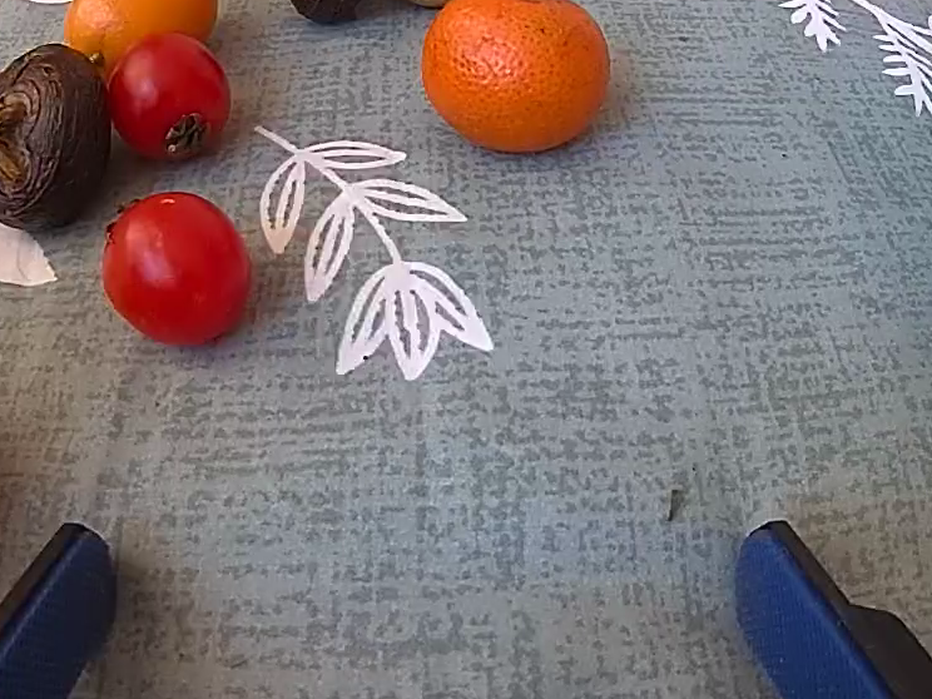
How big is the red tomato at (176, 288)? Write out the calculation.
Actual size ~ 2.7 cm
Edge pixels: (176, 192), (176, 343)
Apparent size = 343 - 192 = 151 px
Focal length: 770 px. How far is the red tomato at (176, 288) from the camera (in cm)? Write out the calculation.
Distance = focal length * actual size / apparent size = 770 * 2.7 / 151 = 13.8 cm
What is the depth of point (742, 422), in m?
0.123
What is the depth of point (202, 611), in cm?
10.8
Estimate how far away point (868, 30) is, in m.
0.190
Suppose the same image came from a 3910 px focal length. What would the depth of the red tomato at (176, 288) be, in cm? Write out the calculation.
Distance = focal length * actual size / apparent size = 3910 * 2.7 / 151 = 69.9 cm
